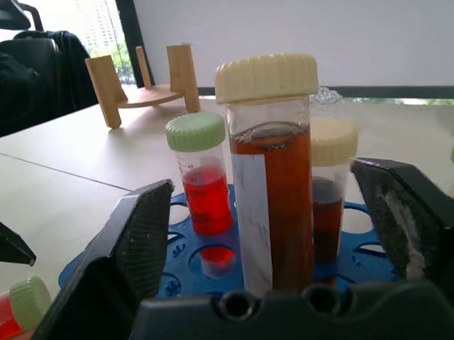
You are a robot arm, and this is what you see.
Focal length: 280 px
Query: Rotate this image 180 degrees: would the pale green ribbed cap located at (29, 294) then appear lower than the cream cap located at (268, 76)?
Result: No
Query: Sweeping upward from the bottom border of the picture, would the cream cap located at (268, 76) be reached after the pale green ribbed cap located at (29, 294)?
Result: Yes
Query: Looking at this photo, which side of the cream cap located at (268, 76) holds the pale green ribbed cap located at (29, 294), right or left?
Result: Left
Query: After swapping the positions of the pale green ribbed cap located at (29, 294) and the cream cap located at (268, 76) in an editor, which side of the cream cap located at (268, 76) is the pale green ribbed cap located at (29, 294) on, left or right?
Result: Right
